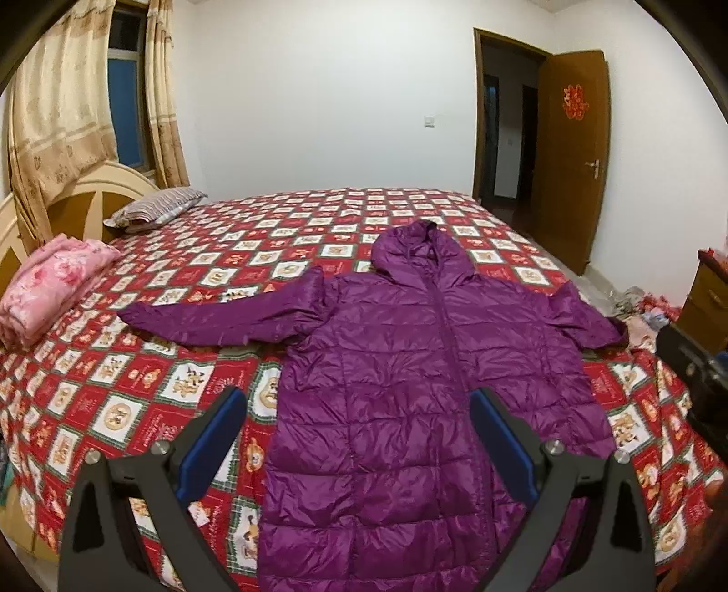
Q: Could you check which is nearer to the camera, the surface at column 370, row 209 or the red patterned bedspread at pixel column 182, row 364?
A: The red patterned bedspread at pixel column 182, row 364, by the look of it.
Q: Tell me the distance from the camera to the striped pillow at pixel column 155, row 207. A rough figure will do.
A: That's 111 cm.
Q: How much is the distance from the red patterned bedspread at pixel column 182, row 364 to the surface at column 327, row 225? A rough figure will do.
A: Close to 65 cm.
